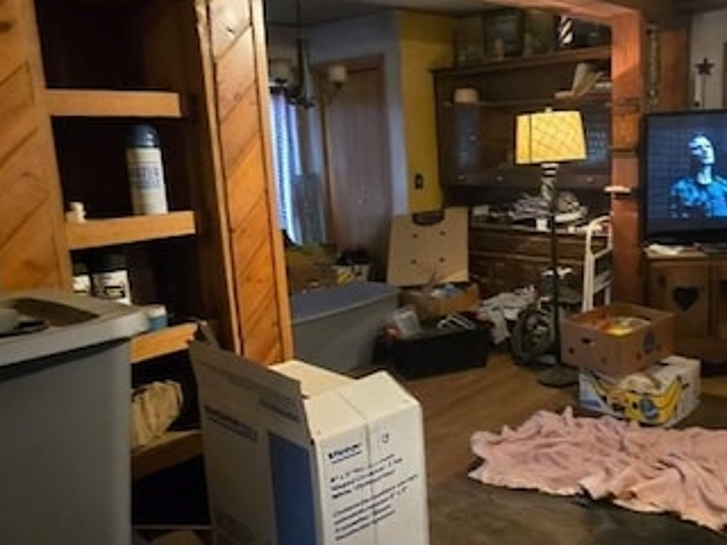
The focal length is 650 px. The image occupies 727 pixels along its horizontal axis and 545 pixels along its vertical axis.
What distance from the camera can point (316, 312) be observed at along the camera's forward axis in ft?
11.1

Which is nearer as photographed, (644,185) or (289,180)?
(644,185)

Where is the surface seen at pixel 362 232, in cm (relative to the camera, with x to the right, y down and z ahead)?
(3, -30, 510)

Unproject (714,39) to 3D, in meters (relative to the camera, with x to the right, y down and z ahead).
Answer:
(2.01, -1.34, 3.40)

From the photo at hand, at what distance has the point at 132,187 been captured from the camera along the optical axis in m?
1.32

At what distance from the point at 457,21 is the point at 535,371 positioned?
2675 millimetres

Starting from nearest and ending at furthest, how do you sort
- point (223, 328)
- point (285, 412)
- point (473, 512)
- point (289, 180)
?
point (285, 412) → point (223, 328) → point (473, 512) → point (289, 180)

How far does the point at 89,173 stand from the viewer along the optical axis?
141cm

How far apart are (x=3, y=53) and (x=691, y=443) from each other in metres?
2.40

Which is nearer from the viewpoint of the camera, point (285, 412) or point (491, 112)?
point (285, 412)

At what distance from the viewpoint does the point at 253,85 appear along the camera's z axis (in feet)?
4.43

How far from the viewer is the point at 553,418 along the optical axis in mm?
2684

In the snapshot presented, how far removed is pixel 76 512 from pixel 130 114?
79 centimetres

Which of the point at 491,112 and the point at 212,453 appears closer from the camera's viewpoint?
the point at 212,453

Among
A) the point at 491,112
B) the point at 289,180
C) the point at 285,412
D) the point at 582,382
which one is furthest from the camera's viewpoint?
the point at 289,180

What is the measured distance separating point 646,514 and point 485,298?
8.23 feet

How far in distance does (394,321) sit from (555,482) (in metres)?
1.56

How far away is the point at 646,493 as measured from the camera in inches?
81.9

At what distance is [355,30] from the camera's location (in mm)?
4780

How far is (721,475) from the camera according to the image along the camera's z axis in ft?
6.88

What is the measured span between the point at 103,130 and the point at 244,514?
0.80 m

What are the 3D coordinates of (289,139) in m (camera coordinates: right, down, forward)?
(-0.56, -1.10, 5.64)

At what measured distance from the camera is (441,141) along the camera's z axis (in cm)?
473
